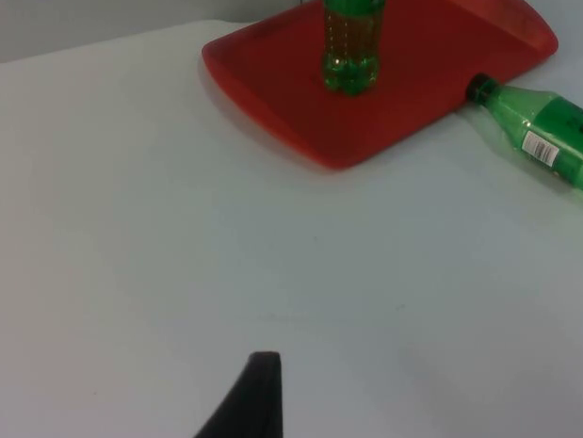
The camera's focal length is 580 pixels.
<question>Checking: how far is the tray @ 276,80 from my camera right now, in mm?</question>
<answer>Approximately 657 millimeters.</answer>
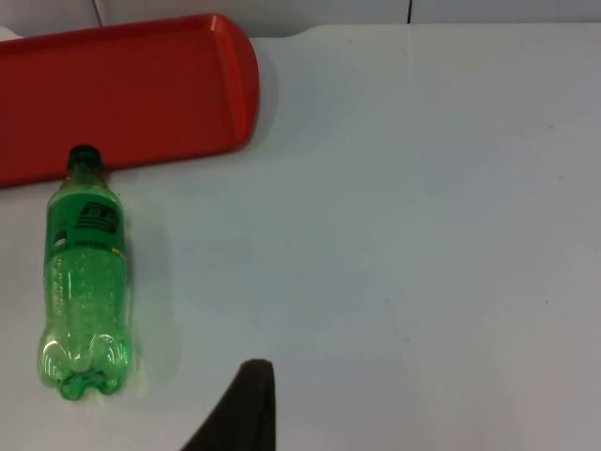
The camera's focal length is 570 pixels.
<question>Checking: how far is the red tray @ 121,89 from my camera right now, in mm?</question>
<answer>Approximately 656 millimeters.</answer>
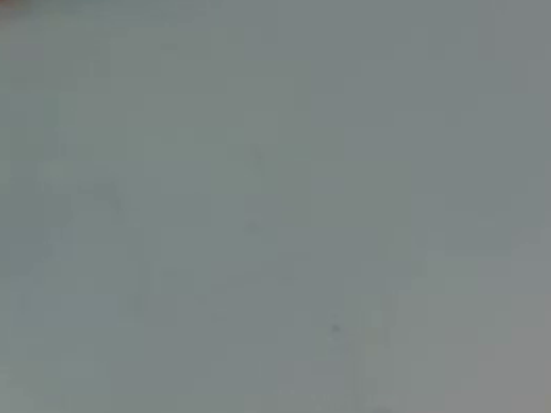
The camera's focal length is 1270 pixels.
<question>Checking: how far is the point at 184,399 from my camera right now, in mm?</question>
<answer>Approximately 447 millimeters.</answer>
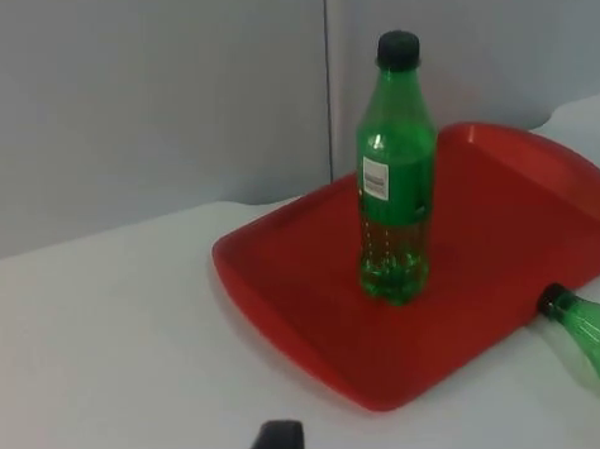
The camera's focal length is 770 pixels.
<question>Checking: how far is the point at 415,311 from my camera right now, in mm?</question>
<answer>Approximately 674 millimeters.</answer>
